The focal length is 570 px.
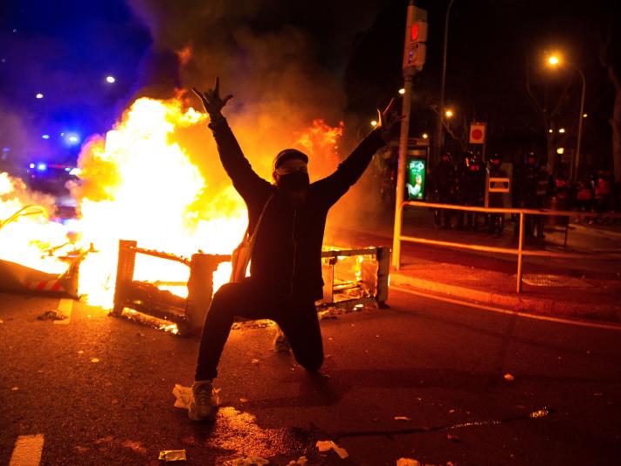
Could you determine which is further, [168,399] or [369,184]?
[369,184]

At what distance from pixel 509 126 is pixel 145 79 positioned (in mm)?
35951

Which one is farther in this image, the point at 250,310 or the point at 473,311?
the point at 473,311

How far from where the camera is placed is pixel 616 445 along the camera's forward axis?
355 cm

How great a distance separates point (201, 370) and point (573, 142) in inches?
1798

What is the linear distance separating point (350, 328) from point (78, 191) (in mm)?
10576

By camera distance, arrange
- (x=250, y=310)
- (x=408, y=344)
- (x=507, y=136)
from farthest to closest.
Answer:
(x=507, y=136), (x=408, y=344), (x=250, y=310)

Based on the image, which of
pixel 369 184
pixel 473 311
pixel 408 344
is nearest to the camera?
pixel 408 344

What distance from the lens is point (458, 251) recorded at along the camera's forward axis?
1180 centimetres

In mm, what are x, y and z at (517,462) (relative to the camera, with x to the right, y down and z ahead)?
(1194, 1326, 3270)

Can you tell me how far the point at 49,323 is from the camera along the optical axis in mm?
5443

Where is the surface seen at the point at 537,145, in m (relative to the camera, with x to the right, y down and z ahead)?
(19.65, -7.56, 49.05)

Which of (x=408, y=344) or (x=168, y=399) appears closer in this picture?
(x=168, y=399)

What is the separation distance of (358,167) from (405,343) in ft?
6.66

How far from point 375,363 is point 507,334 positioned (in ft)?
6.23

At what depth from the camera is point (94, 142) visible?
15662mm

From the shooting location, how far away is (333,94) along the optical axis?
14.8m

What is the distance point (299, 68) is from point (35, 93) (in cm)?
3302

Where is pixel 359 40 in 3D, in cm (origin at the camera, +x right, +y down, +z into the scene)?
(259, -1019, 3000)

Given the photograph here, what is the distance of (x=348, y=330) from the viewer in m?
5.82

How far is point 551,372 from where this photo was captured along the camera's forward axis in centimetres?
488

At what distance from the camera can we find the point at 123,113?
36.3 ft

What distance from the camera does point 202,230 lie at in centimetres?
901
